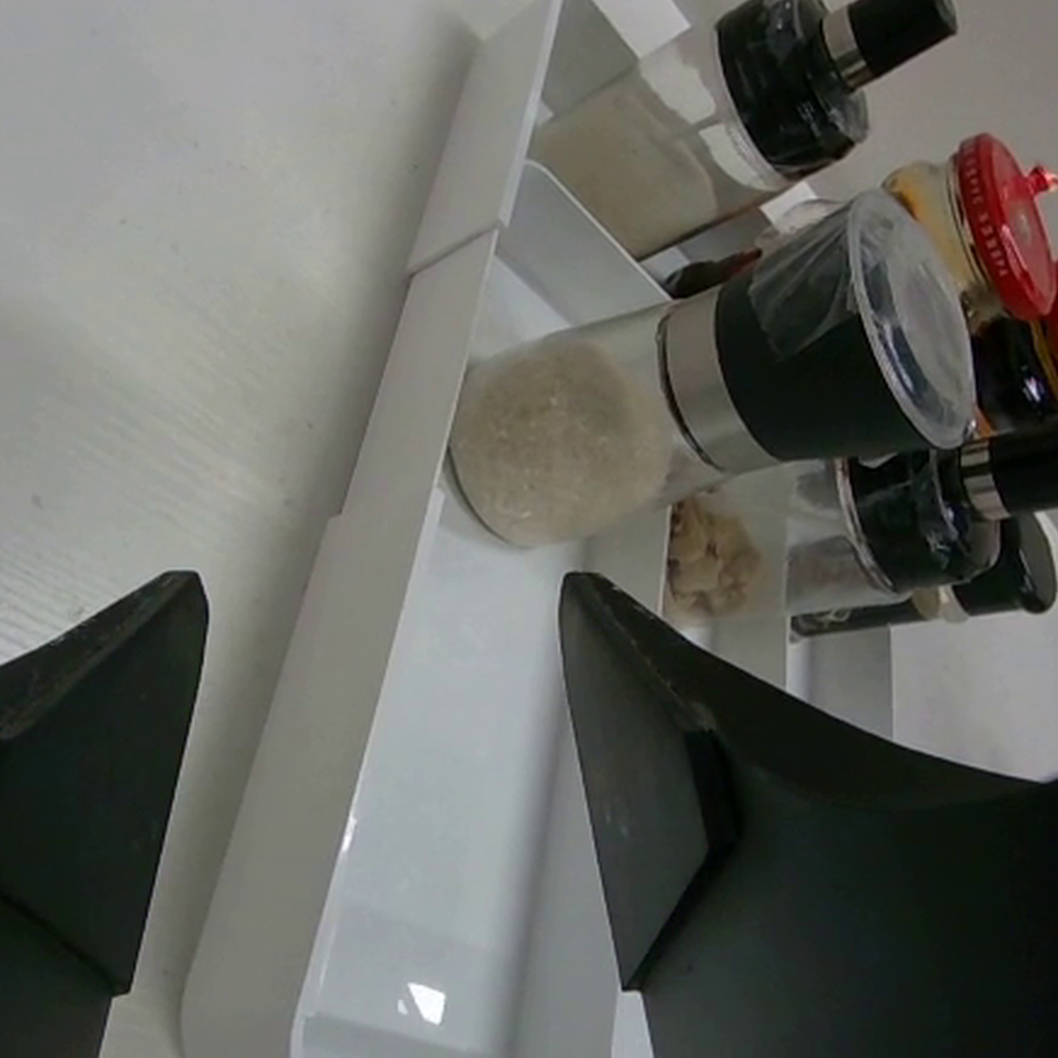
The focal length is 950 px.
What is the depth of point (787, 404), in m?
0.215
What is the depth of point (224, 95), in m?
0.270
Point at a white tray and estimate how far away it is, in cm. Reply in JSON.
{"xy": [408, 911], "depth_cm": 24.3}
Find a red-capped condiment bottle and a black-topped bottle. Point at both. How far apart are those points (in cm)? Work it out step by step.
Red-capped condiment bottle: at (974, 202), depth ≈ 30.3 cm
Black-topped bottle: at (748, 100), depth ≈ 28.9 cm
Gap across the image ≈ 8.3 cm
Depth gap = 30.3 - 28.9 = 1.4 cm
Distance = sqrt(gap across the image^2 + depth gap^2) = sqrt(8.3^2 + 1.4^2) = 8.4 cm
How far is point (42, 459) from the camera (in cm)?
20.8
